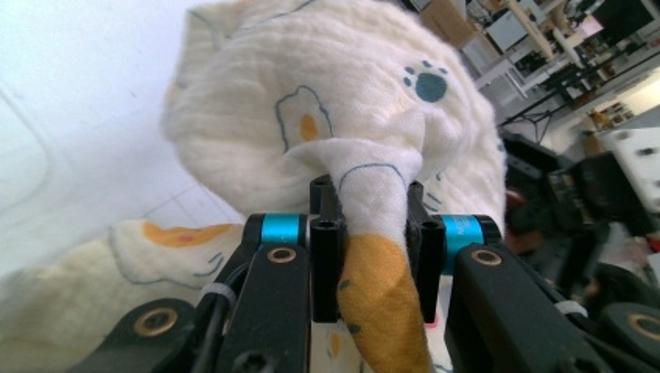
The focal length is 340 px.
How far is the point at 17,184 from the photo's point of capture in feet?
0.518

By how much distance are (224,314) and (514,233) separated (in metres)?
0.279

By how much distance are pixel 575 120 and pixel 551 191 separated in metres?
5.170

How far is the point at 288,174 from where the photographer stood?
11.0 centimetres

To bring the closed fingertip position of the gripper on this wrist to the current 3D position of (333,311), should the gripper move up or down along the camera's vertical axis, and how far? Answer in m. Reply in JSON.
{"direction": "down", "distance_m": 0.025}

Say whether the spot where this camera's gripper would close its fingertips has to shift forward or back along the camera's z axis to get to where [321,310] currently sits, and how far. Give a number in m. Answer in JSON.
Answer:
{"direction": "back", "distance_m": 0.027}

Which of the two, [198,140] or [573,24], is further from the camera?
[573,24]

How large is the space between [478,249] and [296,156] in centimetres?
5.9

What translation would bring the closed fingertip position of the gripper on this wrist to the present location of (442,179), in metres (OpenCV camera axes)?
(0.032, -0.010, 0.012)

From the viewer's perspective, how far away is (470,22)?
2716 millimetres

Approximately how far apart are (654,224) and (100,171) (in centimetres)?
31.9

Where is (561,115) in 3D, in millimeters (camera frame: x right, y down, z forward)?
(2980, -915, 4325)

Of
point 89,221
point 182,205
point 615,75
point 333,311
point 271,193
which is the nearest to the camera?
point 333,311

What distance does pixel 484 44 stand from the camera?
373.2 centimetres

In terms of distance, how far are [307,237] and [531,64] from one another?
14.908 feet

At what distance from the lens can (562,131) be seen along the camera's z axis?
4.202 metres

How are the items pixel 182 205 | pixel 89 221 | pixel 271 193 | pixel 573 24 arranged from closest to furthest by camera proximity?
pixel 271 193 → pixel 89 221 → pixel 182 205 → pixel 573 24

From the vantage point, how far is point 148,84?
0.228 meters

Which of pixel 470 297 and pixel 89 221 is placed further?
pixel 89 221

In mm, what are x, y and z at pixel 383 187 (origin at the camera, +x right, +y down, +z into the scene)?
(14, 0, 87)

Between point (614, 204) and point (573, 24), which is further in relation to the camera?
point (573, 24)

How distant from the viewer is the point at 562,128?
4218 mm

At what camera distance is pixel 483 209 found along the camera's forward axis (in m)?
0.130

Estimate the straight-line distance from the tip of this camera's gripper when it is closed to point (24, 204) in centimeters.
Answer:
15.8

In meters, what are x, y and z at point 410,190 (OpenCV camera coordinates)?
(0.023, 0.001, 0.098)

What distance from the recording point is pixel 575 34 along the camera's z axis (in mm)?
3969

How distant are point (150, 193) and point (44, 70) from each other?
0.296 ft
